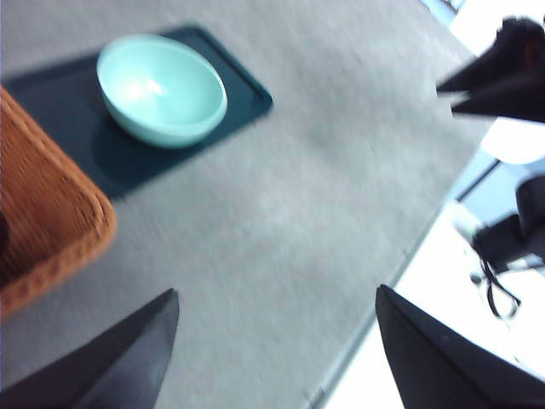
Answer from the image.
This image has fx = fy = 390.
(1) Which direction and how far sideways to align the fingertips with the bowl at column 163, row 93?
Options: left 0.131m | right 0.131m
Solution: left 0.131m
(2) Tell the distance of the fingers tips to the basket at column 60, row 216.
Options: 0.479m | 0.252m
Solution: 0.252m
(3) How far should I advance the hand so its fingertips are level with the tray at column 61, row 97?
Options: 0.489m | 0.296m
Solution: 0.296m
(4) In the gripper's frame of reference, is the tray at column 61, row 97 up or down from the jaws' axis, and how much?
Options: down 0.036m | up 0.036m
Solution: up 0.036m
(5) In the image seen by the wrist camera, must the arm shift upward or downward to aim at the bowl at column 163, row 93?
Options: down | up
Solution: up
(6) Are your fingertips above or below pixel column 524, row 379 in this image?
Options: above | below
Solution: above
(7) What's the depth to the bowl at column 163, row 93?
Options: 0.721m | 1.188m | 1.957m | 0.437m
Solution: 0.437m
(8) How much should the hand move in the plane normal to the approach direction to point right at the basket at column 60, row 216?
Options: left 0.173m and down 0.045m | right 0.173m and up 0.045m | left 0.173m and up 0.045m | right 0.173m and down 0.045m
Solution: left 0.173m and down 0.045m
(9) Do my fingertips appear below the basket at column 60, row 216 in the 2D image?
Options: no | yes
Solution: yes
